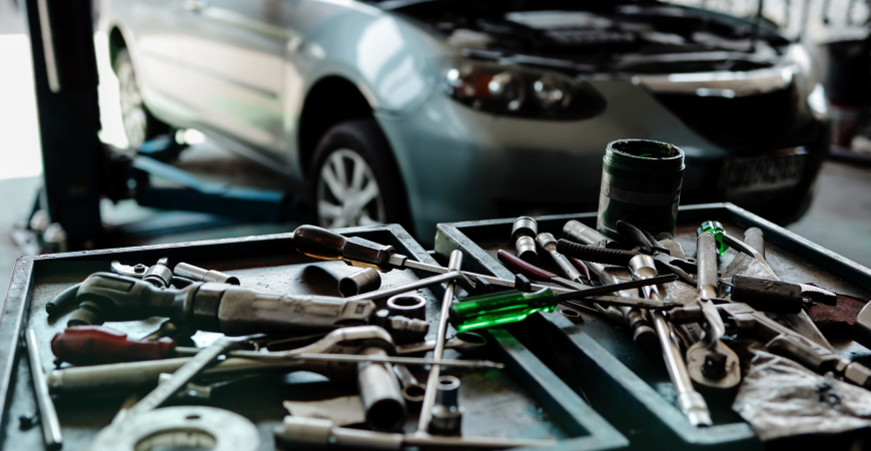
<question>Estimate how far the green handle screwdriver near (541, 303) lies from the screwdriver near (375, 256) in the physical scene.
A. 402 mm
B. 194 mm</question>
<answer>B</answer>
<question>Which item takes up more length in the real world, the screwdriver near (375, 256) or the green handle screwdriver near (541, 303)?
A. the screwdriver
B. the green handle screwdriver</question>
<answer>A</answer>
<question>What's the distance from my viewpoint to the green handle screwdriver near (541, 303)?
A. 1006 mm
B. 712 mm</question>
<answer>A</answer>
